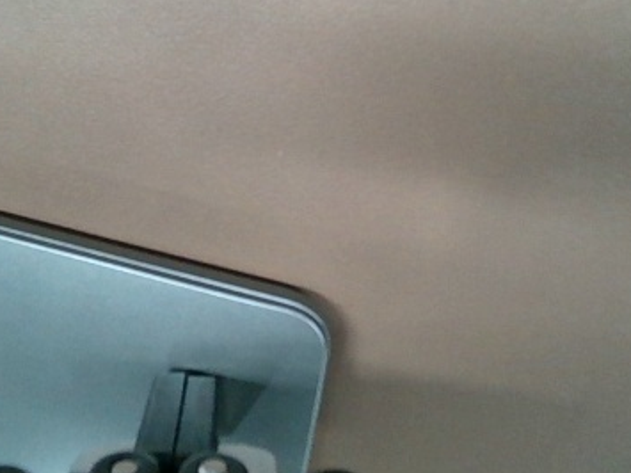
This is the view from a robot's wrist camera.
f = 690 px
Input: Of pixel (614, 96) and pixel (198, 173), which one is farther from the camera?
Output: Pixel (198, 173).
Input: How far is pixel (82, 153) to pixel (614, 96)?
Output: 0.112 metres.
Input: Can you tell if pixel (34, 144) is more than 0.3 metres away from the camera? (Y/N)
Output: N.
